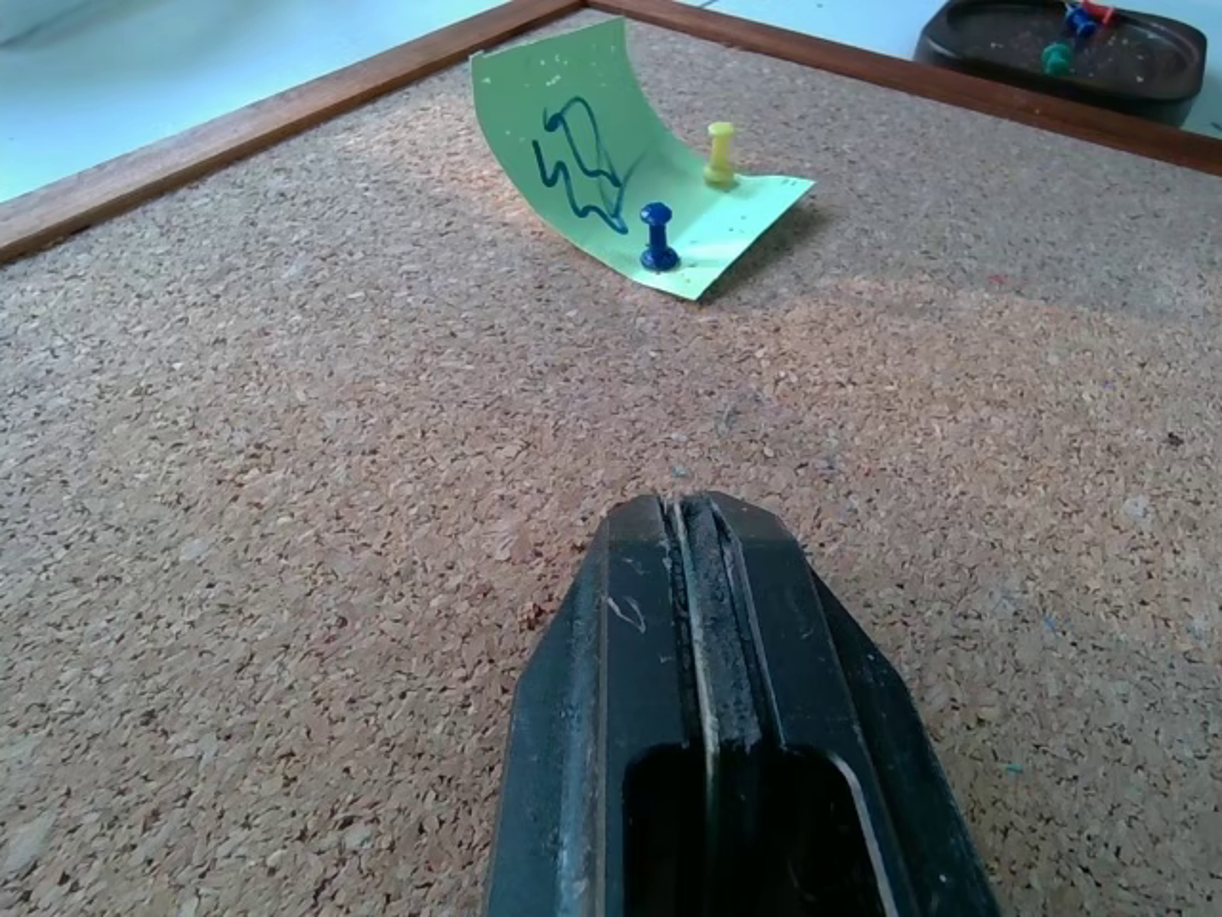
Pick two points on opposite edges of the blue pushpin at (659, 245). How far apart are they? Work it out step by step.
Real size ~ 1.4 cm
Edges: (659, 203), (659, 272)
Apparent size = 272 - 203 = 69 px
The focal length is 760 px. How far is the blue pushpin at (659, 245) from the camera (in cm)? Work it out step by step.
Depth = focal length * real size / apparent size = 760 * 1.4 / 69 = 15.4 cm
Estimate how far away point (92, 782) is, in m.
0.085
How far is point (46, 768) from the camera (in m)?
0.086
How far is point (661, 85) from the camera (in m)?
0.223
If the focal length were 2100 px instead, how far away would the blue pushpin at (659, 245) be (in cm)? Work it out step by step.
Depth = focal length * real size / apparent size = 2100 * 1.4 / 69 = 42.6 cm
